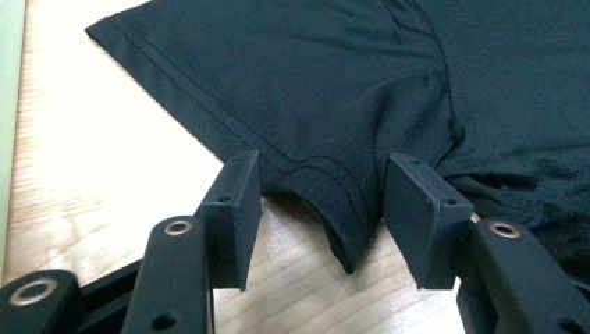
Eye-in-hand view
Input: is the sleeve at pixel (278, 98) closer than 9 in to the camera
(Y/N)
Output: Y
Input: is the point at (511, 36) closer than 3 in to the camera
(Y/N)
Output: N
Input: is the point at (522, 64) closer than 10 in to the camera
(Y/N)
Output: Y
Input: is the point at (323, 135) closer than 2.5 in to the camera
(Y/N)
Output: N
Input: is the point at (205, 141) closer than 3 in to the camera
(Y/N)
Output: N
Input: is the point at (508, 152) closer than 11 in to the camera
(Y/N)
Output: Y
